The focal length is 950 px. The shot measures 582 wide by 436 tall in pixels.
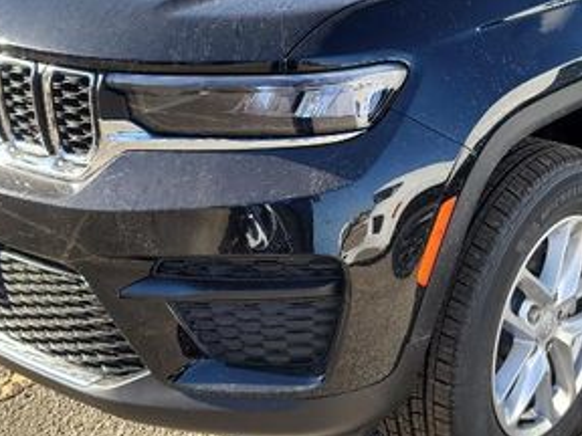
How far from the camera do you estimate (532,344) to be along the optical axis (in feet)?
7.21

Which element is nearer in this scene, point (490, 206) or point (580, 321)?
point (490, 206)

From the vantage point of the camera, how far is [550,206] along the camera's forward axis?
6.65ft

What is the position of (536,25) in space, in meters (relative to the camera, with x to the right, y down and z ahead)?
(0.53, -0.42, 1.99)

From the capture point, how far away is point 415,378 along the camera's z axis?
1.92 meters

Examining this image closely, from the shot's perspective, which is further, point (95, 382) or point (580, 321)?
point (580, 321)

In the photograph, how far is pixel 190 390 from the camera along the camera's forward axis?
1.83 m

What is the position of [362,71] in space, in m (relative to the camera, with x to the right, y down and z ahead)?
(0.13, -0.27, 1.70)

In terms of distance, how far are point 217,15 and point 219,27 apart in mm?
43

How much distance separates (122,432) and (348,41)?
1386mm

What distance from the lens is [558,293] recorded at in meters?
2.20

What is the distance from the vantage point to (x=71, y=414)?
2698 mm

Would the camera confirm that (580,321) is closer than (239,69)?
No

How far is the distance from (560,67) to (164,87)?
870 mm

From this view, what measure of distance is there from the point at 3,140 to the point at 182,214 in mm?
519

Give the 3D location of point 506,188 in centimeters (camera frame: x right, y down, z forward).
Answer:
(45, -6, 197)

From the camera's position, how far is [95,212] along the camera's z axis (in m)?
1.77

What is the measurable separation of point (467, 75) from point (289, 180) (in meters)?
0.43

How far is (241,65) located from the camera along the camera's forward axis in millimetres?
1703

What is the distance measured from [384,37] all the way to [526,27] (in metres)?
0.40

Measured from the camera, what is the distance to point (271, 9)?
1.77m
